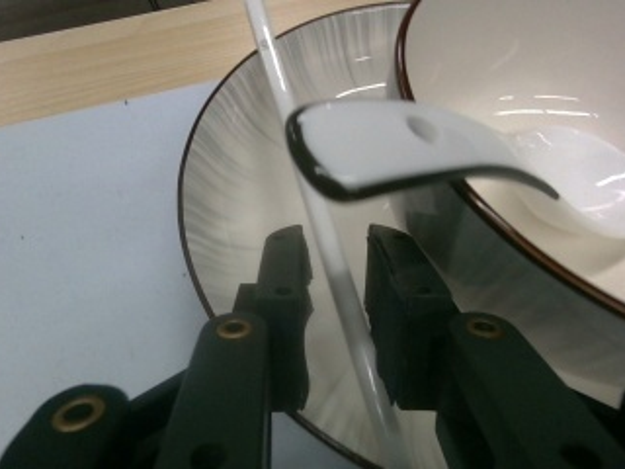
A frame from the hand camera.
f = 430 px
The spoon at 409,159 is how far from the camera, in cm?
~6.0 cm
is the chopstick at 340,294 nearer to camera compared to pixel 504,34
Yes
For this image, determine the depth of the plate at 241,165. (in cm)
~14.8 cm
How far off is pixel 258,133 from whoever took this picture, in cm?
~15.7 cm
Guess how far pixel 135,389 is from the lens. (in cm)
~12.2 cm
